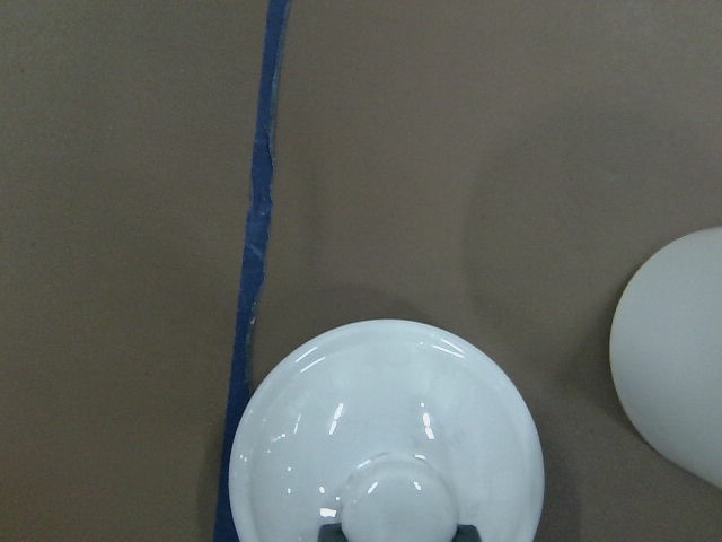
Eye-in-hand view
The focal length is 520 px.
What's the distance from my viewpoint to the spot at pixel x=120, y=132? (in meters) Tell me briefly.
That's 0.206m.
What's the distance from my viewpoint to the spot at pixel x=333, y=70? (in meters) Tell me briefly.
That's 0.209m.
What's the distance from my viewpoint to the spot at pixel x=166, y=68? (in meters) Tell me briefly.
That's 0.207m.
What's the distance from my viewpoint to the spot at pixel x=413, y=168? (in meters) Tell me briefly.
That's 0.209m.
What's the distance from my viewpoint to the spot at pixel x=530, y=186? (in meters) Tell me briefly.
That's 0.210m.
